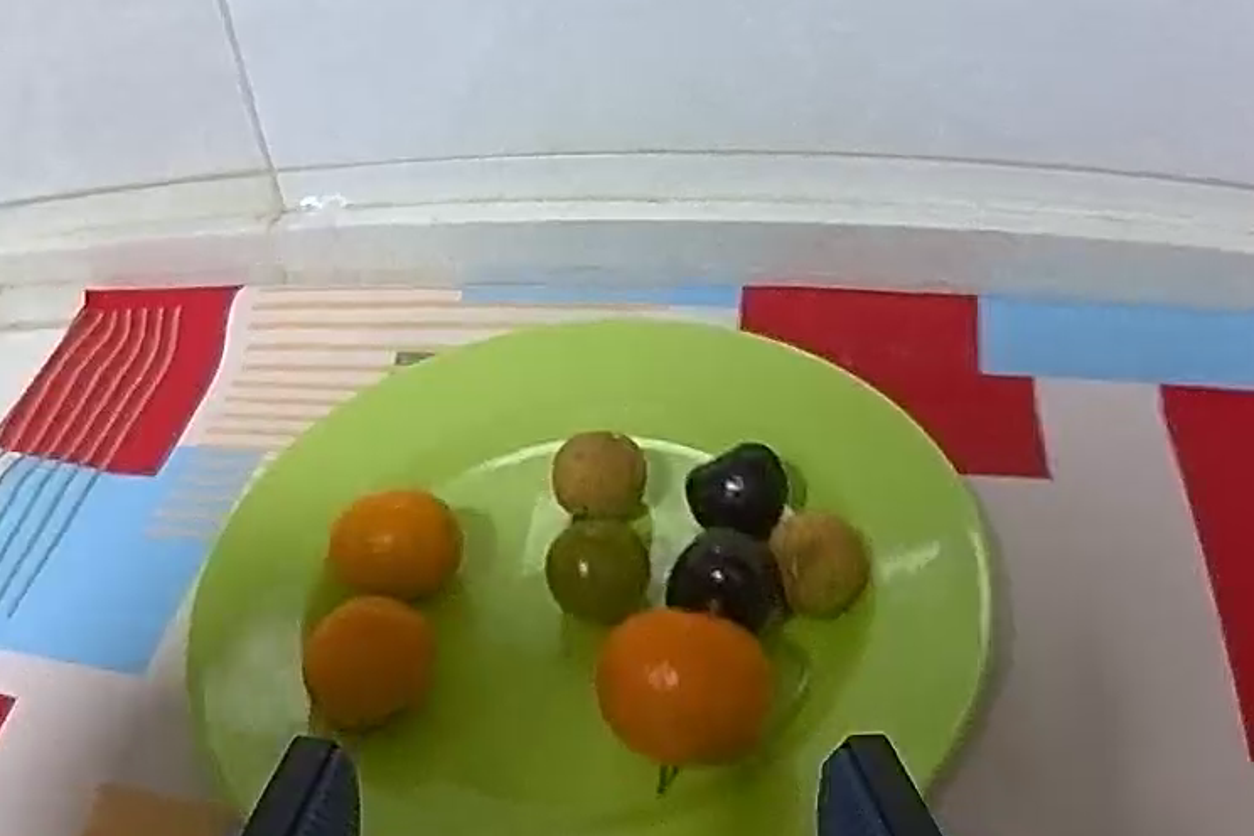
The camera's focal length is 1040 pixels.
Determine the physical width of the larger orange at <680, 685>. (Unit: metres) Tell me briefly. Probably around 0.040 m.
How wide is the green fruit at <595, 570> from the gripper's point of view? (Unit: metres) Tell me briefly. Maybe 0.027 m.
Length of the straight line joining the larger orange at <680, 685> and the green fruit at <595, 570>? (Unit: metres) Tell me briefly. I get 0.054 m.
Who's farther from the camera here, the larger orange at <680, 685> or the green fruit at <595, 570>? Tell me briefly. The green fruit is further away.
